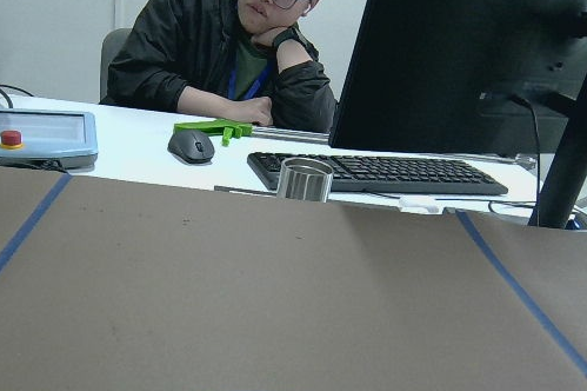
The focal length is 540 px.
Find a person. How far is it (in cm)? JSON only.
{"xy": [220, 57], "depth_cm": 125.6}
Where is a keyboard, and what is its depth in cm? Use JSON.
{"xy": [372, 171], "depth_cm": 93.5}
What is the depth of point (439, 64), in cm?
58.8
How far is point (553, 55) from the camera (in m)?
0.624
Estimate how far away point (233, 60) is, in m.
1.266
